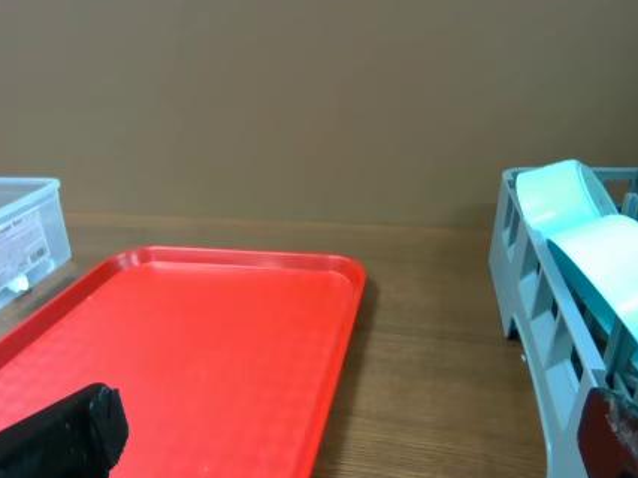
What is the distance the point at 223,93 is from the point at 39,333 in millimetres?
340

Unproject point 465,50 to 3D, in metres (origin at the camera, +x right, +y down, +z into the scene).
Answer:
(0.163, -0.210, 0.526)

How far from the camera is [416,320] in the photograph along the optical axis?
0.441 m

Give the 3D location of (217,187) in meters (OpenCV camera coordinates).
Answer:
(-0.138, -0.071, 0.674)

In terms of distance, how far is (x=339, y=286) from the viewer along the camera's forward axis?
0.499m

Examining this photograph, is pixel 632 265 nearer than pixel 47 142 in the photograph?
Yes

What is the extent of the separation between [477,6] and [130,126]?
0.463m

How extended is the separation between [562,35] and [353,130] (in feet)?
0.829

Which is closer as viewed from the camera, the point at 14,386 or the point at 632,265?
the point at 632,265

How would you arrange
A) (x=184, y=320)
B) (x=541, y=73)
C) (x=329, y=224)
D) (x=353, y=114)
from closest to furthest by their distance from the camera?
(x=184, y=320) → (x=541, y=73) → (x=353, y=114) → (x=329, y=224)

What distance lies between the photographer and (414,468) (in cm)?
30.1

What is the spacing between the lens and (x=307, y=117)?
60.1 cm

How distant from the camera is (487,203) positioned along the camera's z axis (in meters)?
0.593

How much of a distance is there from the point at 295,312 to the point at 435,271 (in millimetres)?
163

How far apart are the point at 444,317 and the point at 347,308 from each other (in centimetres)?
9.1

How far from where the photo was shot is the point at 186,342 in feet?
1.419

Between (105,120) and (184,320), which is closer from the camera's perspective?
(184,320)

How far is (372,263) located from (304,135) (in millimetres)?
190

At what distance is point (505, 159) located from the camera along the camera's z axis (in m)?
0.565

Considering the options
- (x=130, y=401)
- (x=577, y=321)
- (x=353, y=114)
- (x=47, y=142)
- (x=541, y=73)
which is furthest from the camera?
(x=47, y=142)

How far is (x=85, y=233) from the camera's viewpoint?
673 millimetres

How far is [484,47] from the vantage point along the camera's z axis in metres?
0.519

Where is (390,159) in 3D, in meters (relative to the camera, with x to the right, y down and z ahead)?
(0.090, -0.099, 0.599)
